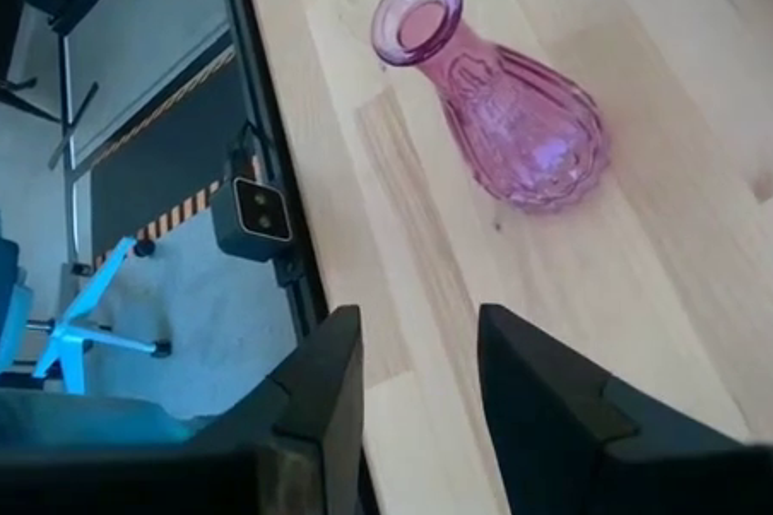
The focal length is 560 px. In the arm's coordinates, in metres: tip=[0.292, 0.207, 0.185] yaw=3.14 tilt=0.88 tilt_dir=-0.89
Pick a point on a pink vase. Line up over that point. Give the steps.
Pink vase: at (489, 93)
Spot straight below the gripper: (645, 363)
Error right in the image ≈ -0.023 m
Error up in the image ≈ 0.102 m
Image right, in the arm's axes = (cos(yaw), sin(yaw)) = (cos(3.14), sin(3.14)) = (-1.000, 0.002)
Image up, in the arm's axes = (-sin(yaw), cos(yaw)) = (-0.002, -1.000)
Move = error right × image right + error up × image up = -0.023 × (-1.000, 0.002) + 0.102 × (-0.002, -1.000) = (0.023, -0.102) m
New position = tip + move = (0.292, 0.207) + (0.023, -0.102) = (0.315, 0.105) m
Distance to move = √(0.023² + (-0.102)²) = 0.105 m
Lined up before the move (within 0.02 m)? 0.105 ≥ 0.02, so no
